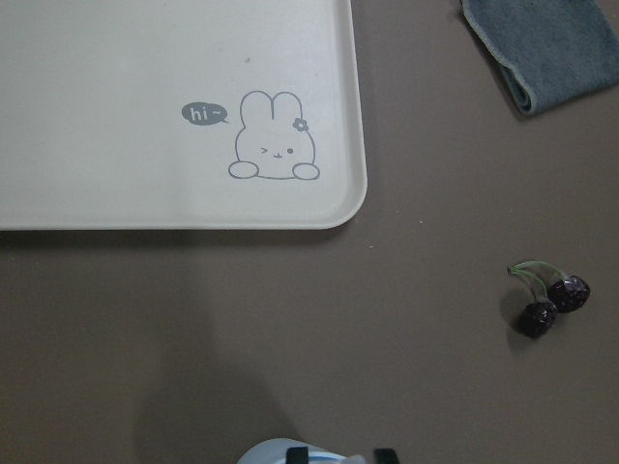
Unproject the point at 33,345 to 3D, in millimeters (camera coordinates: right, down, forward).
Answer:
(-148, 60, 240)

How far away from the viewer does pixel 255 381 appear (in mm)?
263

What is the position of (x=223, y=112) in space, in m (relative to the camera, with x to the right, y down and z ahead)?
(-0.056, -0.080, 0.294)

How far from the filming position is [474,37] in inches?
14.19

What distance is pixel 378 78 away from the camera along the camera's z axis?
330 mm

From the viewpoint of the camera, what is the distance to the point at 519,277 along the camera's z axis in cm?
32.1

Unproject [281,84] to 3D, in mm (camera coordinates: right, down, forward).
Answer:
(-19, -103, 309)

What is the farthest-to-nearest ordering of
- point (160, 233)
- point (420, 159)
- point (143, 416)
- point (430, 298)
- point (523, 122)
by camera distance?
point (523, 122) → point (420, 159) → point (430, 298) → point (160, 233) → point (143, 416)

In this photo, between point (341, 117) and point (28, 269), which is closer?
point (28, 269)

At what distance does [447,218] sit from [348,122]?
3.82 inches

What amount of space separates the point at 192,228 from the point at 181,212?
16 millimetres

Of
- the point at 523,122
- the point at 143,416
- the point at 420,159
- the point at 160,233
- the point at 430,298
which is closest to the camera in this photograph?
the point at 143,416

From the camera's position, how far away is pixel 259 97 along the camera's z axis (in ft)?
0.993

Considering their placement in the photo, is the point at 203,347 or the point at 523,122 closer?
the point at 203,347

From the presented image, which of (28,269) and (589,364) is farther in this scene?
(589,364)

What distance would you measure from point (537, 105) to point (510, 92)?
0.080 ft

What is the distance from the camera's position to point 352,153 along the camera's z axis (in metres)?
0.307

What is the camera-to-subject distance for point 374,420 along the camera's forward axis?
0.899 ft

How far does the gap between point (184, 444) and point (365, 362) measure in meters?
0.114

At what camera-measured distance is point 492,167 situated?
0.336 metres

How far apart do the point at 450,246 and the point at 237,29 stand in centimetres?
21.1

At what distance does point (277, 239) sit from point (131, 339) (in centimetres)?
10.3

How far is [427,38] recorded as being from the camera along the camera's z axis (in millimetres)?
349
